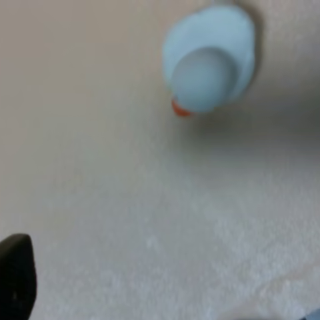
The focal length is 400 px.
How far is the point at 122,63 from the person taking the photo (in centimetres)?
19.2

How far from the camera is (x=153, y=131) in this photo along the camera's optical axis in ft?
0.66

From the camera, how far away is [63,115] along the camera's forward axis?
0.20m

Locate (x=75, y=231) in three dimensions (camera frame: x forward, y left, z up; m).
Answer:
(0.216, 0.045, -0.037)

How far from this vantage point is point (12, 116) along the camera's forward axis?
20.2 centimetres

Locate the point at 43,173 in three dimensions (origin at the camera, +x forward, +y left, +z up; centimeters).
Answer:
(20.9, 5.9, -0.7)

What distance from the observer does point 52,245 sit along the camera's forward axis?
21.8 cm

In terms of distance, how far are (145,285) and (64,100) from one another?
0.11 meters

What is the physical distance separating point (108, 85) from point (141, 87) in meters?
0.02

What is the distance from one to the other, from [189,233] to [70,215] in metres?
0.06

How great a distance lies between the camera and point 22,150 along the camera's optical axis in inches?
8.11

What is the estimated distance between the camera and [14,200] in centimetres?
21.3

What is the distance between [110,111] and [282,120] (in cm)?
8.4

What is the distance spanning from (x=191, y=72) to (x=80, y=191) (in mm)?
84

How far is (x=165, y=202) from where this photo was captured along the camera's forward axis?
0.21 metres

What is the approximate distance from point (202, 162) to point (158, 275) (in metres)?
0.07

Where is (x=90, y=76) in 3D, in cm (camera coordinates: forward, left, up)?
(19.5, 3.3, 4.0)

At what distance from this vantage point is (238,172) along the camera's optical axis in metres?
0.20
